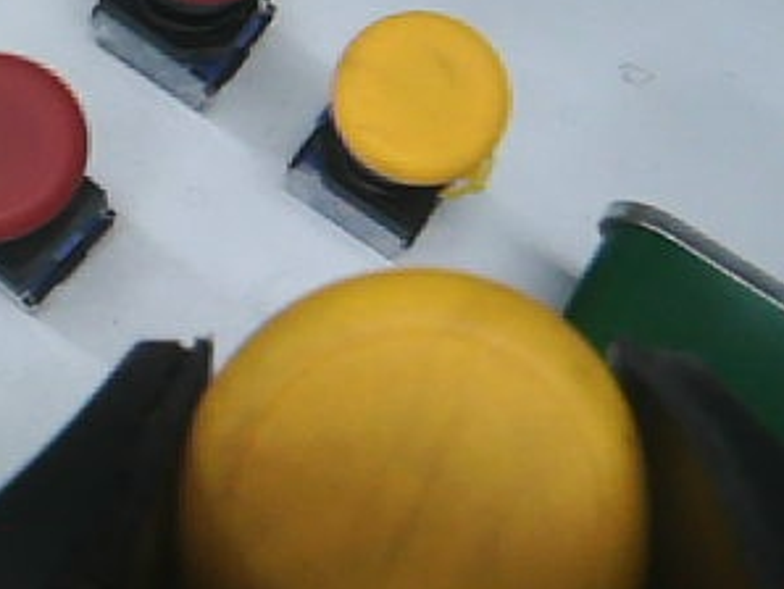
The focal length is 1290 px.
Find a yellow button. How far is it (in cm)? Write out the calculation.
Position in the image: (416, 503)
Opposite edges: (180, 525), (643, 525)
Span in the image = 643 - 180 = 463 px
True span ~ 3.7 cm
Depth = focal length * true span / span in the image = 1290 * 3.7 / 463 = 10.3 cm
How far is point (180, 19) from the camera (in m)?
0.294
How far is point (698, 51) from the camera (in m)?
0.368
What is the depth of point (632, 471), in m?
0.106
